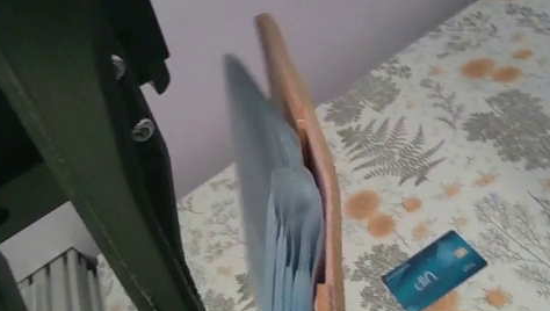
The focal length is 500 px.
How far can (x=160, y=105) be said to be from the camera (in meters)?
0.670

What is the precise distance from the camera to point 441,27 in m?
0.720

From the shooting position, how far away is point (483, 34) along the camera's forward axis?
668 millimetres

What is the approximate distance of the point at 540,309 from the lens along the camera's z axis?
387 mm

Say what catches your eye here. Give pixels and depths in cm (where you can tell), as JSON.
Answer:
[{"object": "card holder", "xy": [317, 265]}, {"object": "blue card", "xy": [434, 272], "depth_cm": 45.2}]

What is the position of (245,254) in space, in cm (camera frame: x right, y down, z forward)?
(-3.4, 11.6, 57.4)

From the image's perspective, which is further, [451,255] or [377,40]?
[377,40]

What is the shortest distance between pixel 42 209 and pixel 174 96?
54.8 cm

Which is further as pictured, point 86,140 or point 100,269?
point 100,269

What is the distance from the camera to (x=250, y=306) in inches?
20.37

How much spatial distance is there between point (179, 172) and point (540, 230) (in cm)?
48.0

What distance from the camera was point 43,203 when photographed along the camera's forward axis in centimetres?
13.6

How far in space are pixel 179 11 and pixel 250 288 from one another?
343mm

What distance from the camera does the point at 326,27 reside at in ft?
2.318

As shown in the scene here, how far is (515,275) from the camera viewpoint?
41.6cm

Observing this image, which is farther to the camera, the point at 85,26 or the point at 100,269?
the point at 100,269

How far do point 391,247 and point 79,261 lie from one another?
0.470 m

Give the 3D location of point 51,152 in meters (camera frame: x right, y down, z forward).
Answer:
(-0.036, 0.000, 0.081)
